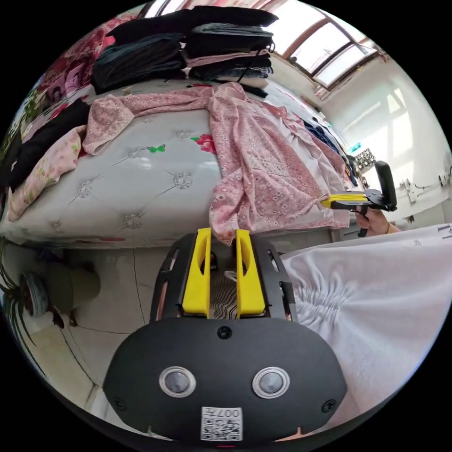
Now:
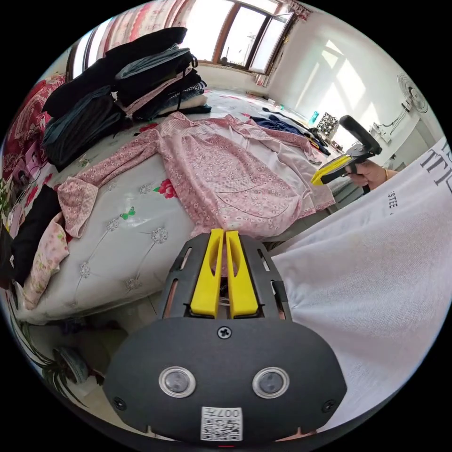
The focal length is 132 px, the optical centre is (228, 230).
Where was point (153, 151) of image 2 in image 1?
[203, 106]
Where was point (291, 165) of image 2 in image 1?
[324, 175]
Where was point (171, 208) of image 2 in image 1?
[203, 160]
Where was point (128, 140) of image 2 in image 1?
[180, 88]
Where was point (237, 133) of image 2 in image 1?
[285, 126]
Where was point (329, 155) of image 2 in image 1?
[356, 186]
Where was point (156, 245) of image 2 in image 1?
[175, 189]
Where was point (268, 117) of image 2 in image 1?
[315, 127]
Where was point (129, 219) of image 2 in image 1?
[156, 154]
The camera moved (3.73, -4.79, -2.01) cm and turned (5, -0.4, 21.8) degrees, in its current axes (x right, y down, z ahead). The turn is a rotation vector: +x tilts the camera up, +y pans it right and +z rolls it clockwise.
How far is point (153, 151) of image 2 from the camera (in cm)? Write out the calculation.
In image 1: (203, 106)
Lens distortion: too large to triangulate
Estimated depth ≈ 38.1 cm
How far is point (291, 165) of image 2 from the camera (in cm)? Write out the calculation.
In image 1: (324, 175)
Lens distortion: too large to triangulate
Estimated depth ≈ 50.1 cm
